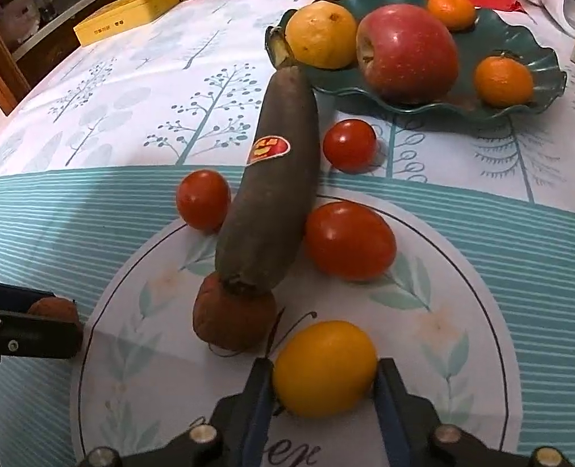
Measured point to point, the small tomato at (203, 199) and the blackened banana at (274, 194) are 5 cm apart.
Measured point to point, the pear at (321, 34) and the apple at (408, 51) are 8 cm apart.
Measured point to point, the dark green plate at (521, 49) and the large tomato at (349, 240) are 27 cm apart.
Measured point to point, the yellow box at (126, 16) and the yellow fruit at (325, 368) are 61 cm apart.
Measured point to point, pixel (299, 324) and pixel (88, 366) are 11 cm apart.
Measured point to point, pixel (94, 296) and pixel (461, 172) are 21 cm apart.
